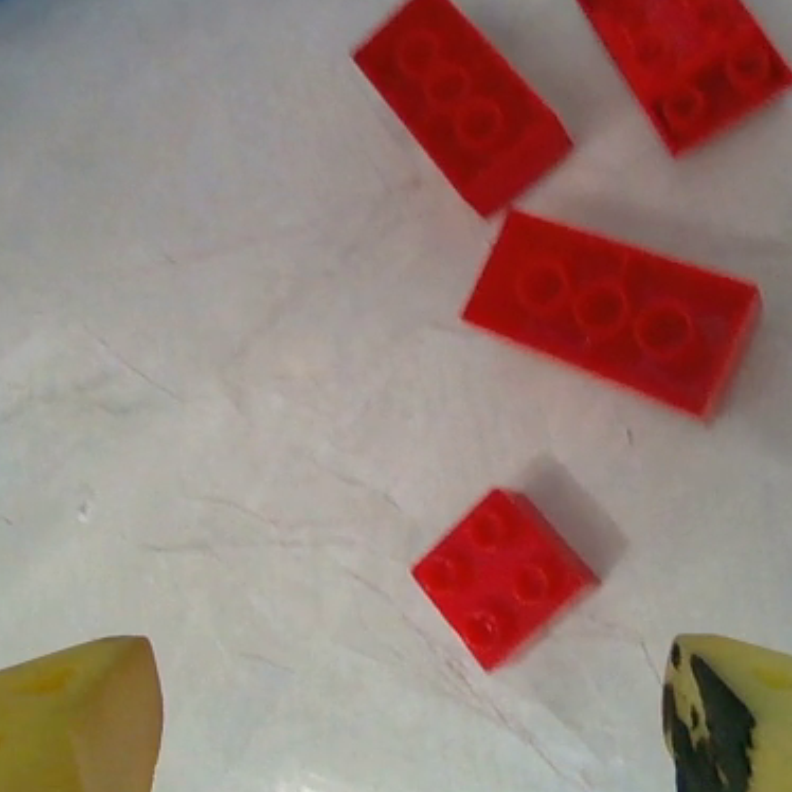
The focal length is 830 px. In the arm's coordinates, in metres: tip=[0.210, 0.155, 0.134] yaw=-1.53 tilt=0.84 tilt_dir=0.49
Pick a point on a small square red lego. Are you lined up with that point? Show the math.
Small square red lego: pixel (505, 577)
Going straight down, the gripper lands at: (634, 636)
Offset right in the picture ≈ -0.025 m
Offset up in the picture ≈ 0.014 m
Picture right, in the arm's axes = (cos(yaw), sin(yaw)) = (cos(-1.53), sin(-1.53)) = (0.041, -0.999)
Picture up, in the arm's axes = (-sin(yaw), cos(yaw)) = (0.999, 0.041)
Move = offset right × picture right + offset up × picture up = -0.025 × (0.041, -0.999) + 0.014 × (0.999, 0.041) = (0.013, 0.026) m
Target = tip + move = (0.210, 0.155) + (0.013, 0.026) = (0.223, 0.181) m
Distance to move = √(0.013² + 0.026²) = 0.029 m
Lined up (within 0.02 m)? 0.029 ≥ 0.02, so no
